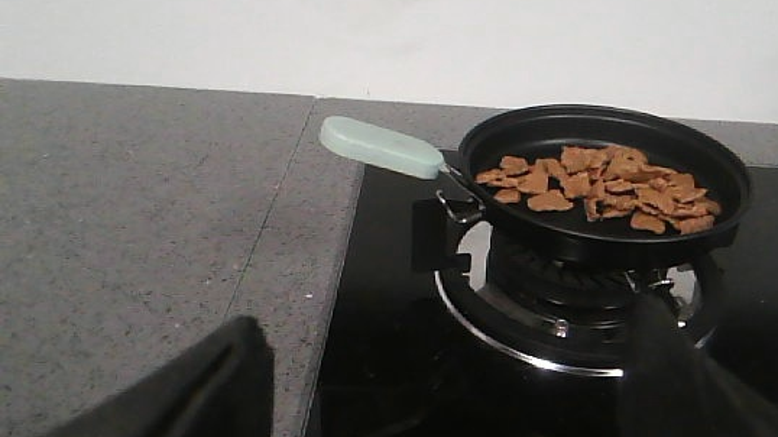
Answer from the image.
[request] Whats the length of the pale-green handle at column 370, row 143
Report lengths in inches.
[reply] 2.5
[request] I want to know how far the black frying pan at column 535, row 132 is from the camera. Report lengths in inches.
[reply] 18.4
